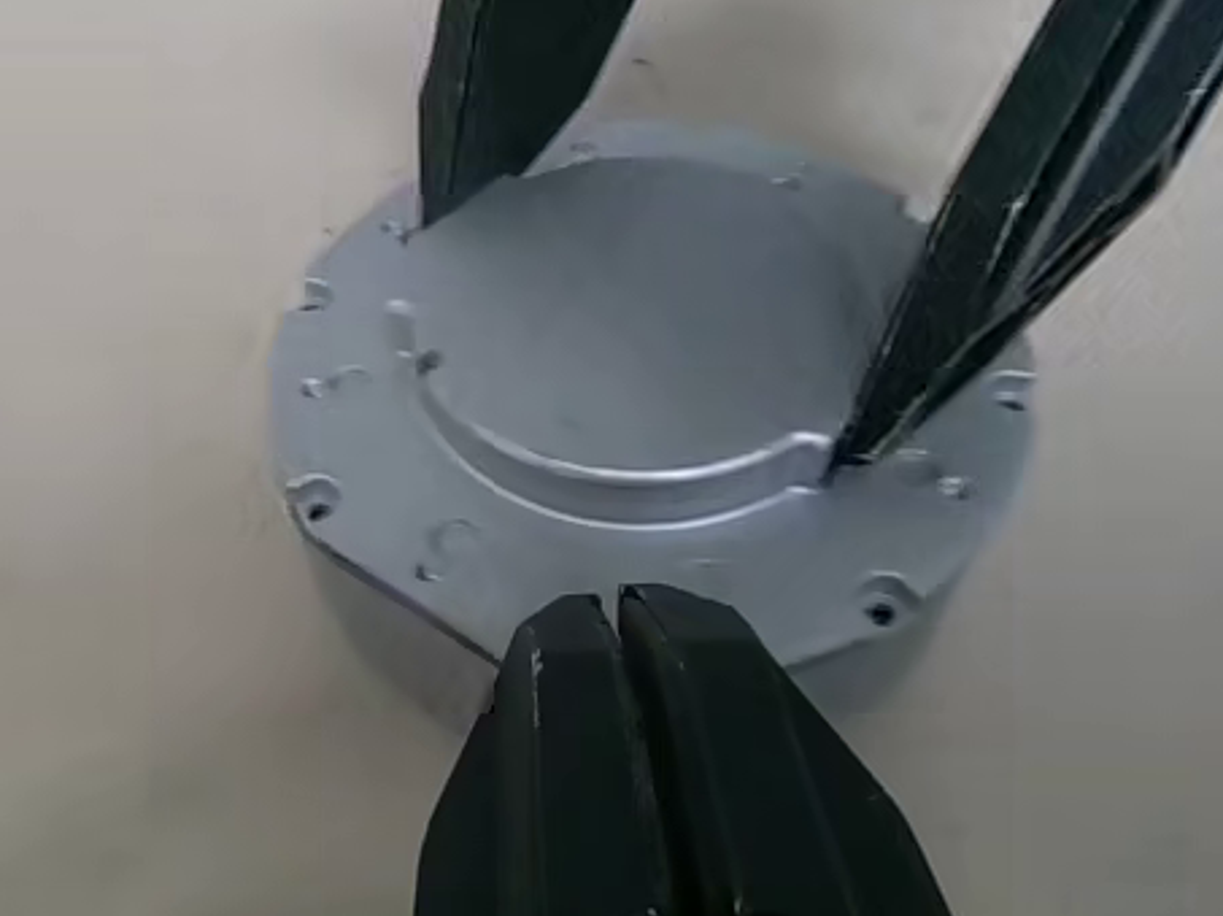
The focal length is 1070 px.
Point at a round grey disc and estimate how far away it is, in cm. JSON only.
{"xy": [581, 387], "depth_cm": 12.4}
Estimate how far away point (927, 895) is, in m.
0.063
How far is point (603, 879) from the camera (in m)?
0.061
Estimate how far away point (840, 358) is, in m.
0.123
